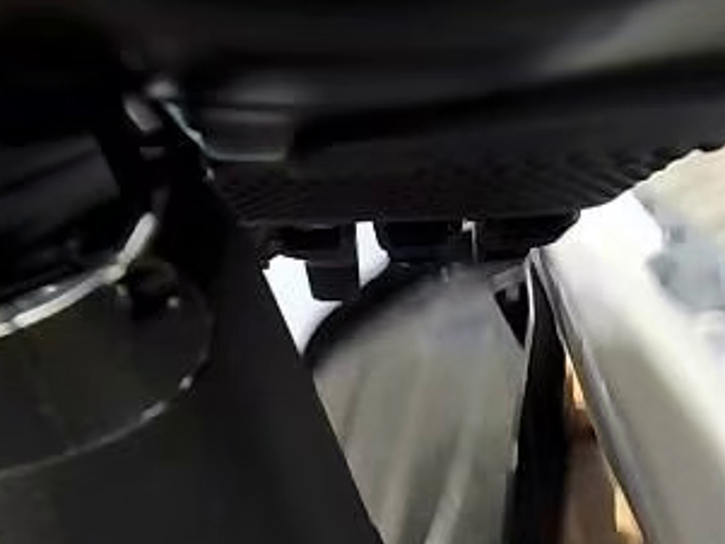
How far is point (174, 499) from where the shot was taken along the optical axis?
6.0 cm

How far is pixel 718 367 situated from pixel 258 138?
0.153 m

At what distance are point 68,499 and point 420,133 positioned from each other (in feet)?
0.139

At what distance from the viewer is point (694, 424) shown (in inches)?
7.29

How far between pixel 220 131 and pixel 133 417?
0.024 m

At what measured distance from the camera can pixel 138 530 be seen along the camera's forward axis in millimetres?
60

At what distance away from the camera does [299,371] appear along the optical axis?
0.227 ft

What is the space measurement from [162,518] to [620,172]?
51 mm

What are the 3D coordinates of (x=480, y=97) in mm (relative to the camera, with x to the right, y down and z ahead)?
(9, -13, 58)

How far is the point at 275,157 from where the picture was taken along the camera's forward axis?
6.4 centimetres

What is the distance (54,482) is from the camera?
0.058 metres

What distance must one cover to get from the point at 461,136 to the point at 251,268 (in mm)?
21

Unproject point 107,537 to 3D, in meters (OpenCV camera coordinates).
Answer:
(-0.022, 0.023, 0.060)

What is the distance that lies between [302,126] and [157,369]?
23mm

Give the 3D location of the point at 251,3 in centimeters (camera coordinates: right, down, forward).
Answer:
(-0.8, -1.8, 5.3)

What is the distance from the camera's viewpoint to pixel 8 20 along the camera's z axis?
5.3 cm

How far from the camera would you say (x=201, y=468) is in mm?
61

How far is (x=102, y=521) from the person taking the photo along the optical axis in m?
0.059
